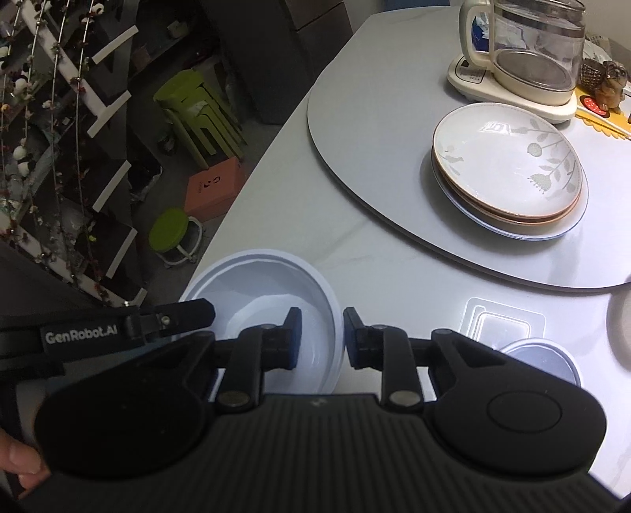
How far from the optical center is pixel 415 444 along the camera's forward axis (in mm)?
42

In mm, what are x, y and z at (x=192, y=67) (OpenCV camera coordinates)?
(-1044, -1437, 1936)

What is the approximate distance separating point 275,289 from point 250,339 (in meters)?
0.085

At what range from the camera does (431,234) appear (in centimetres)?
30.4

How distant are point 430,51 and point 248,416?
72.3 cm

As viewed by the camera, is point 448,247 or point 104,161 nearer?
point 448,247

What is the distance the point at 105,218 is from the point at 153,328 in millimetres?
1424

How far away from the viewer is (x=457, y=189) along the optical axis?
26.4 cm

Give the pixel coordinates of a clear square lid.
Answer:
[501, 320]

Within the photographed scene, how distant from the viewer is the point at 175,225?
139.2 cm

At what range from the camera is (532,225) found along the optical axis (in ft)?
0.730

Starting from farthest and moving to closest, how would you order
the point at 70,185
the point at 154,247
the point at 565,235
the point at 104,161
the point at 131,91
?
1. the point at 131,91
2. the point at 154,247
3. the point at 104,161
4. the point at 70,185
5. the point at 565,235

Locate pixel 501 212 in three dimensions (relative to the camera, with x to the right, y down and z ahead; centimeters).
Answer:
(16.9, -2.8, 23.3)

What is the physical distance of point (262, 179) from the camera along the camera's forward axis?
46.5 cm

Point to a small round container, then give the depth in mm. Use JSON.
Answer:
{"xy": [544, 355], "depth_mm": 196}

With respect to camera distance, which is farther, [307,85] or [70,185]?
[307,85]

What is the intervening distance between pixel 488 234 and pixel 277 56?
1.508 meters

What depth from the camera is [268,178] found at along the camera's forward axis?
460mm

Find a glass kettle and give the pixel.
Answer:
(529, 51)

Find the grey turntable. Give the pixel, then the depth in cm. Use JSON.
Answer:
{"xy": [375, 130], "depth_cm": 41.8}

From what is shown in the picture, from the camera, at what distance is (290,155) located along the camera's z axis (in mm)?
475
